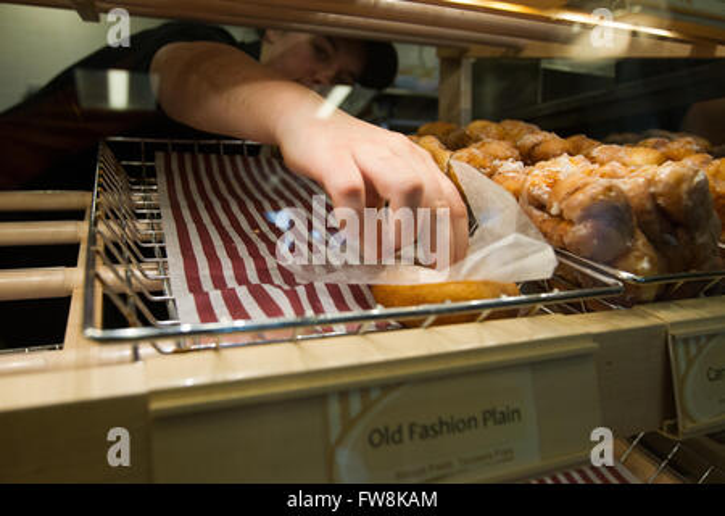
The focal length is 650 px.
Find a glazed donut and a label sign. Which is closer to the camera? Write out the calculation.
Glazed donut: pixel (442, 297), depth ≈ 39.0 cm
Label sign: pixel (434, 428), depth ≈ 32.1 cm
Depths: 32.1 < 39.0
Closer: label sign
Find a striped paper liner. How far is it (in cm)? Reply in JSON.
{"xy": [239, 241], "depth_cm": 52.3}
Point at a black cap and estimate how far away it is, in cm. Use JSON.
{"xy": [379, 65], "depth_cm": 77.1}
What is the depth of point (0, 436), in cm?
27.6
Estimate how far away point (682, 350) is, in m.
0.388
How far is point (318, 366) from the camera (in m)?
0.309
